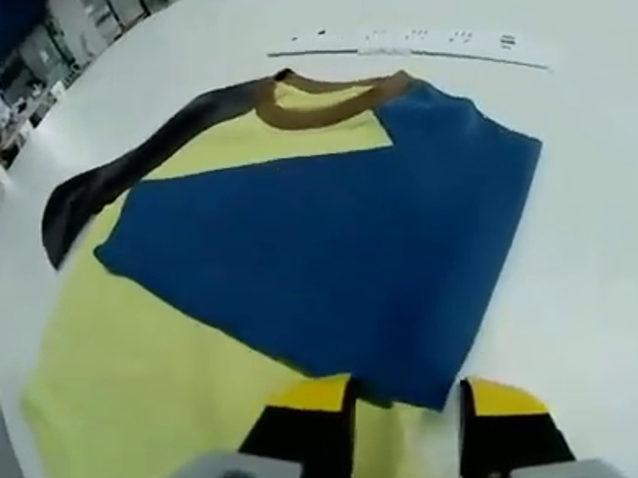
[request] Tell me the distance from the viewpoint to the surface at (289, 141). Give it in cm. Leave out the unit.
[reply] 23.9
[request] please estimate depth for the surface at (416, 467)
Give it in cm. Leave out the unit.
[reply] 11.1
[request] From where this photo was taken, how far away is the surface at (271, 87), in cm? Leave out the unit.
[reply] 29.1
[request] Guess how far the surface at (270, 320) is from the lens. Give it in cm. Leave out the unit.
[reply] 16.9
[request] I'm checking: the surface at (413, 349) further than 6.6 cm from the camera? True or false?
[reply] True
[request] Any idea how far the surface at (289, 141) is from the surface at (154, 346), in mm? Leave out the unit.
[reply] 167
